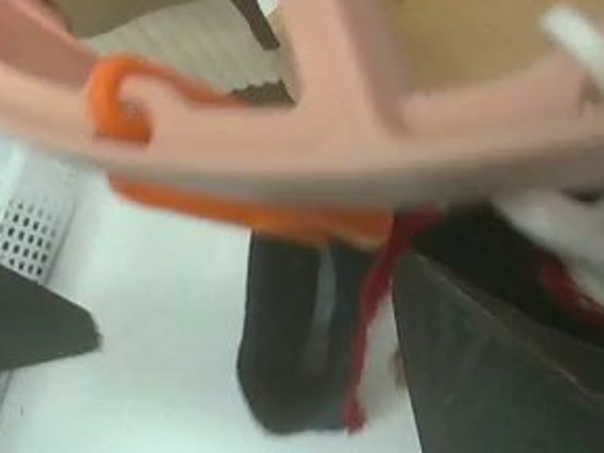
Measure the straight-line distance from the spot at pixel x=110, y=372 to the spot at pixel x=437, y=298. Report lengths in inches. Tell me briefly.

Around 19.1 in.

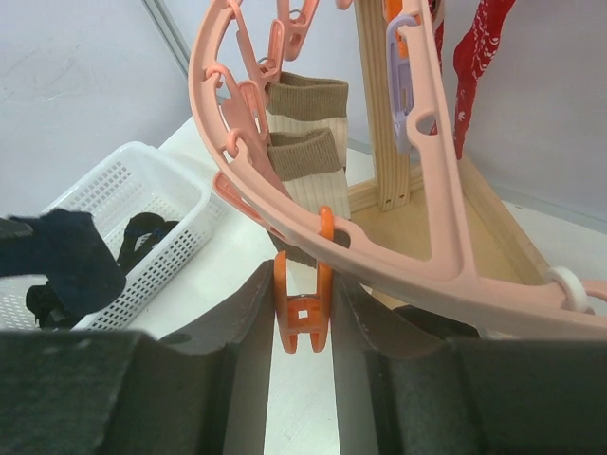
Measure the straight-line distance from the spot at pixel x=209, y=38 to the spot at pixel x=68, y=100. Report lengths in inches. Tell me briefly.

Around 26.7 in.

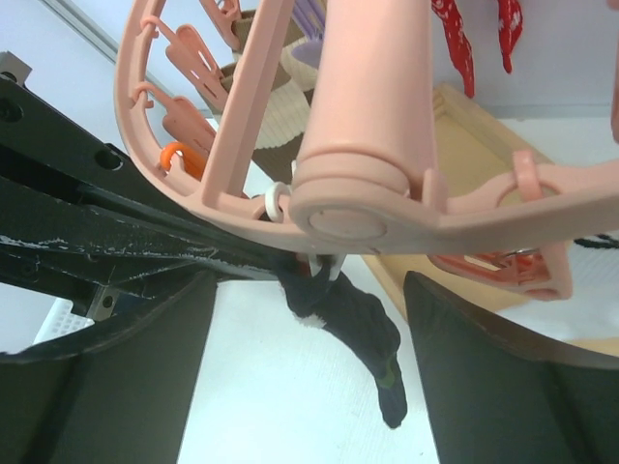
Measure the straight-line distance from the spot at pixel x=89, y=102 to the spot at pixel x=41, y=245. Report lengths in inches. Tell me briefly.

Around 30.2 in.

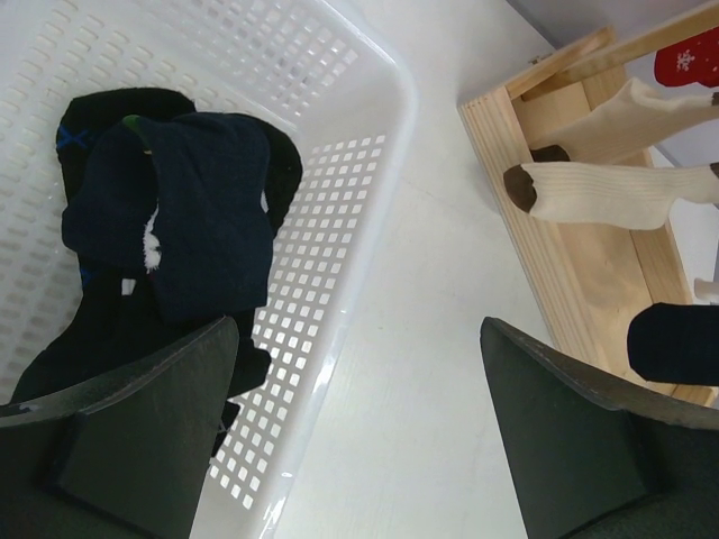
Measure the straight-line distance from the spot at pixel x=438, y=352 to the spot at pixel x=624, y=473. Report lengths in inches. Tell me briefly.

Around 14.7 in.

